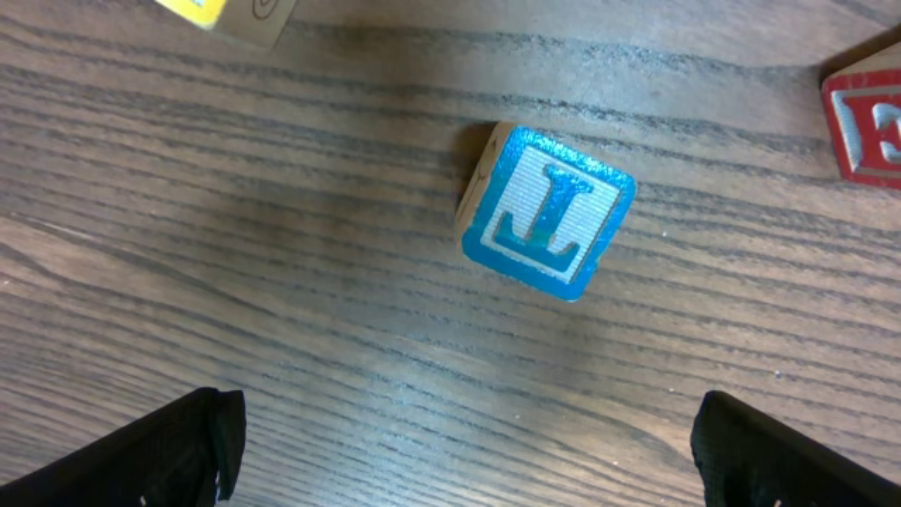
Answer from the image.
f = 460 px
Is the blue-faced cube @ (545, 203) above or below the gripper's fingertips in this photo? The blue-faced cube @ (545, 203) appears above the gripper's fingertips in the photo.
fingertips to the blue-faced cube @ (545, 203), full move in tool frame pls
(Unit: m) Move the gripper 0.020 m to the right, 0.040 m up and 0.019 m forward.
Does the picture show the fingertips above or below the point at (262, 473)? In the picture, the fingertips are above the point at (262, 473).
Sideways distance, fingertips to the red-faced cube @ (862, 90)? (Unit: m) Estimate: 0.097 m to the right.
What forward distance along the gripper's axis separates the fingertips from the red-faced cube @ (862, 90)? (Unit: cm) Around 4.2 cm to go.
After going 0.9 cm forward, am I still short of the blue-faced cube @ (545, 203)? yes
